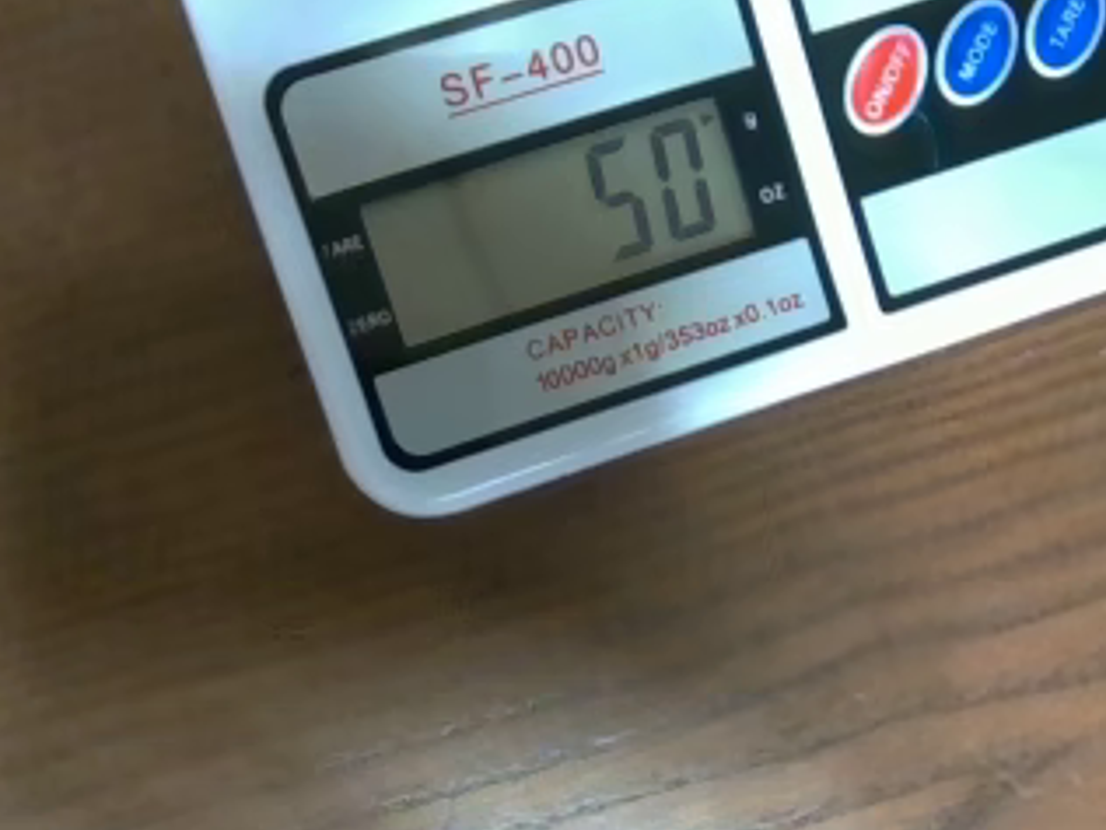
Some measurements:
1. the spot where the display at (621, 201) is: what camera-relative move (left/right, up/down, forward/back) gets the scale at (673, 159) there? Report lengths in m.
Left by 0.007m / down by 0.006m / back by 0.001m
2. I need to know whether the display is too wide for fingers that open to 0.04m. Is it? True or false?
False
